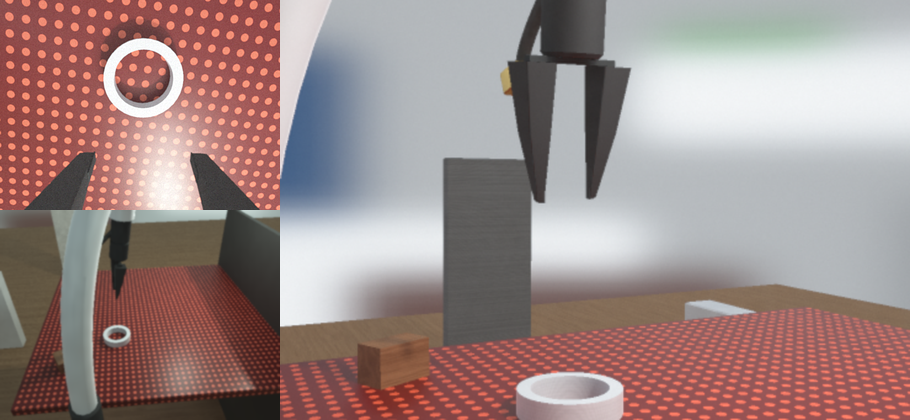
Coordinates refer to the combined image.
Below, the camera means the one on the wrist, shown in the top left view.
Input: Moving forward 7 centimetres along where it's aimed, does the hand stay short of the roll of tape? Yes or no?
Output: Yes
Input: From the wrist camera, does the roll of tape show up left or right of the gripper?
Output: Right
